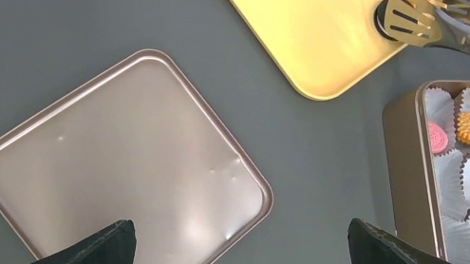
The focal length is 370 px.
Tell me the sideways distance I'd have to cover to line up with the square tin at pixel (402, 171). Use mm. Digits only. Count right as positive. 155
How far ahead of the fingertips is the square tin at pixel (402, 171), measured along the gripper's pointing direction? Use mm. Digits only. 157
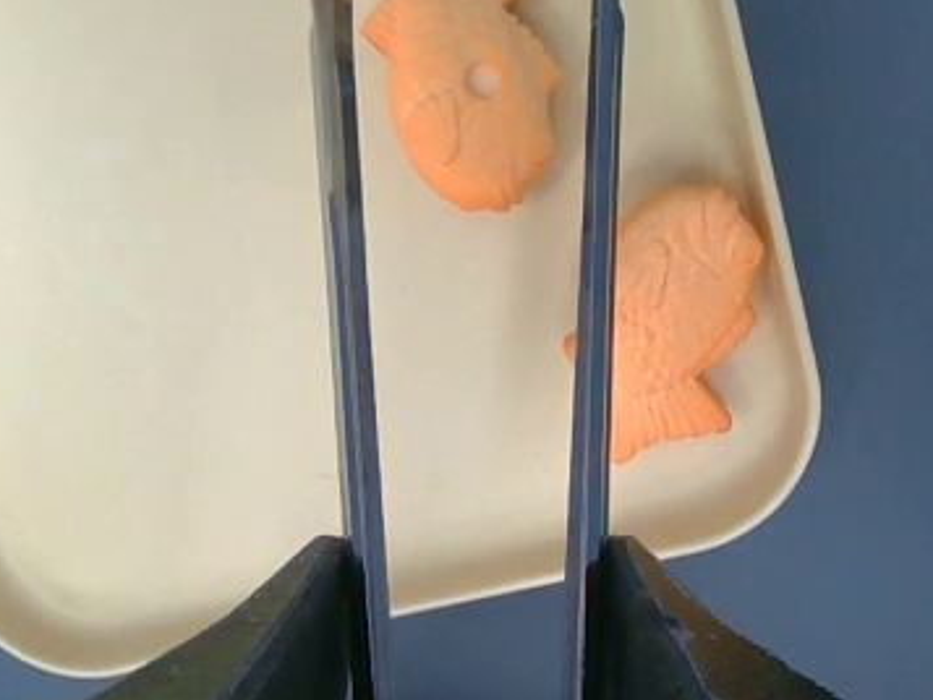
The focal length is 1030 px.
Tell me the sideways distance I'd have to cover to line up with the yellow tray at pixel (61, 306). Use mm. Digits only. Positive means right. -103
How far ahead of the fingertips is the yellow tray at pixel (61, 306), measured along the gripper's pointing direction? Use mm. Digits only. 100
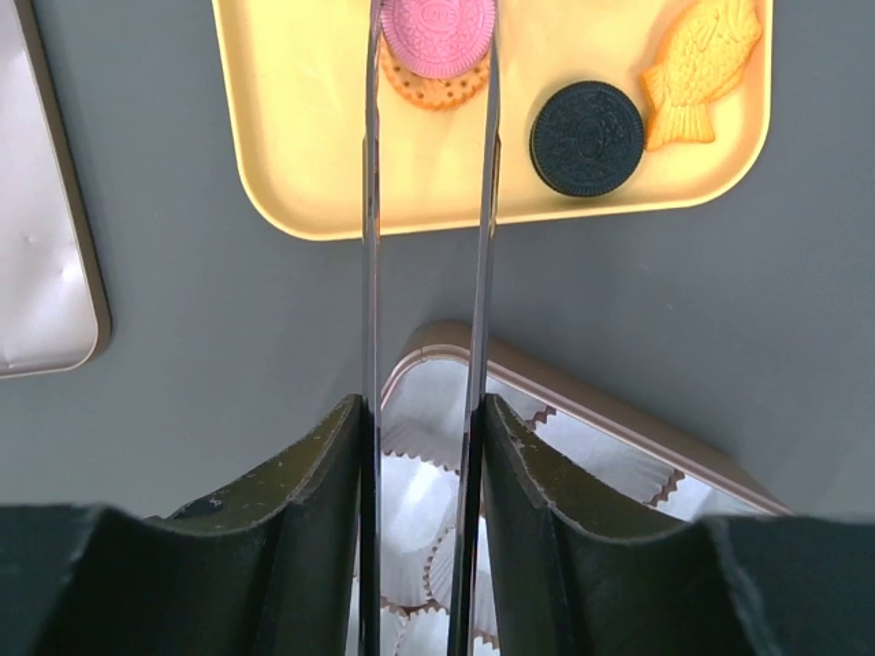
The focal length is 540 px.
Tell me the sideways distance I'd have to cover to line up with the black cookie at pixel (587, 137). Use mm. Digits only. Use signs: + is right. 65
How far ahead of the fingertips is the black cookie at pixel (587, 137), measured along the gripper's pointing direction? Use mm. Digits only. 121
